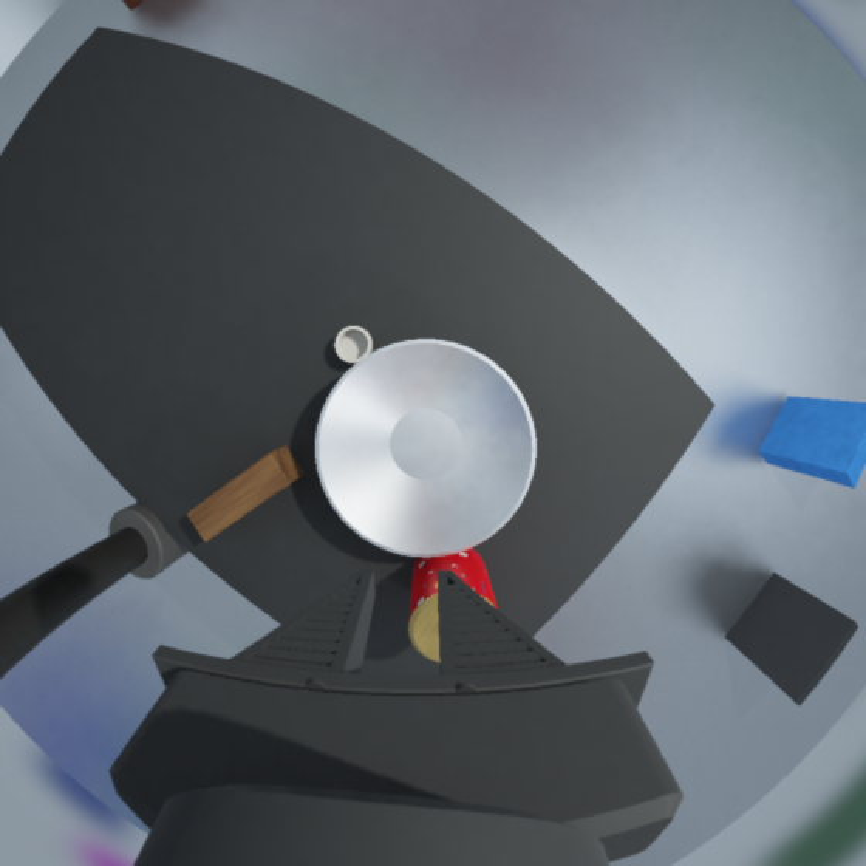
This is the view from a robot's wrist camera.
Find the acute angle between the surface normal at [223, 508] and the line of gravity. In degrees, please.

0

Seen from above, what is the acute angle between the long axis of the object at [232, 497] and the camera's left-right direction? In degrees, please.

33

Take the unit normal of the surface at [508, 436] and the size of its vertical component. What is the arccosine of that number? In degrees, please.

41

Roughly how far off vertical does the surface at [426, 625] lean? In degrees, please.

90

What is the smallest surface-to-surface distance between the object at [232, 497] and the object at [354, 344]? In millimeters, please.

103

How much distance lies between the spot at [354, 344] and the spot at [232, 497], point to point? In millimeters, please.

184

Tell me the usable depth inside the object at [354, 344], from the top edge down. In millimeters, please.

16

